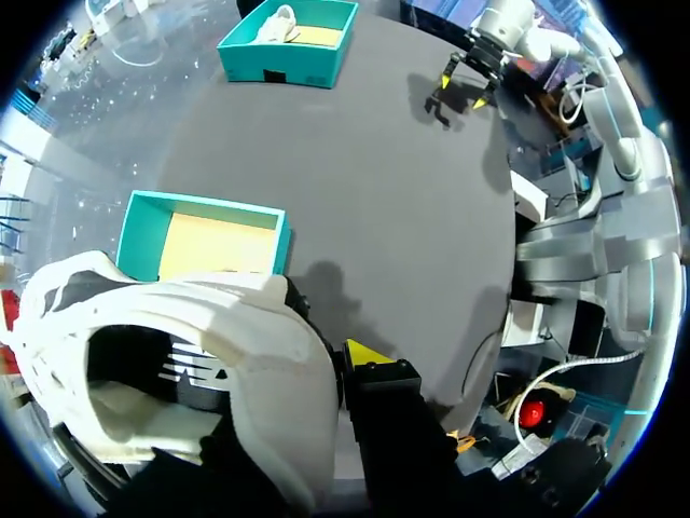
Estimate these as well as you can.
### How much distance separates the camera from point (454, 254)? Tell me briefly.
492mm from the camera.

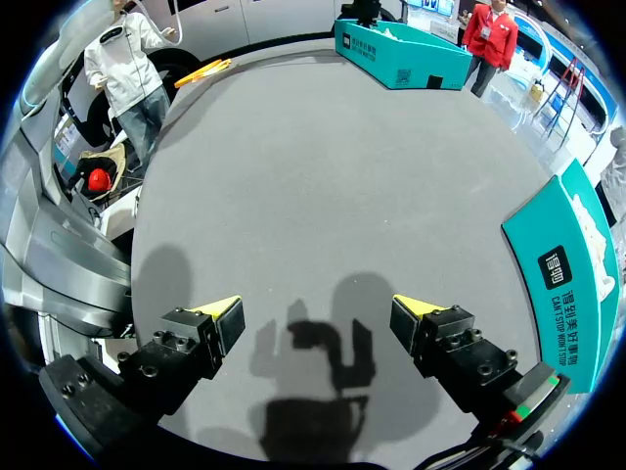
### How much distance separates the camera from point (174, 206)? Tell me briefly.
299mm from the camera.

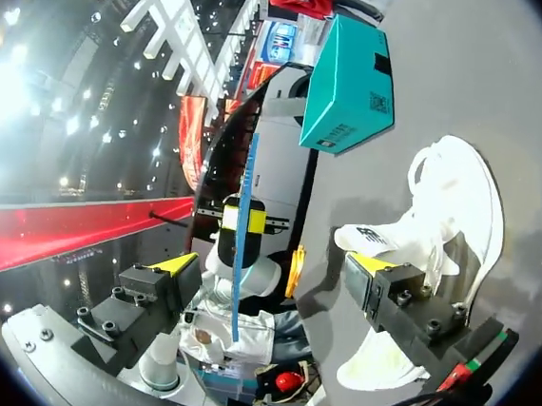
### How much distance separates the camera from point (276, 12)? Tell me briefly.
4782mm from the camera.

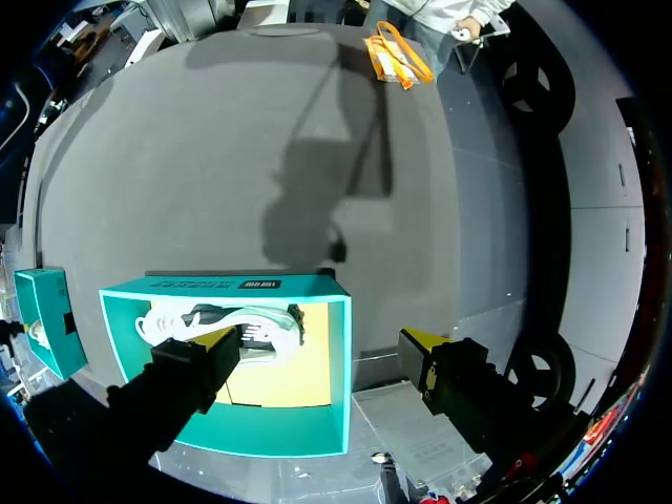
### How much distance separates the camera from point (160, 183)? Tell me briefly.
329mm from the camera.

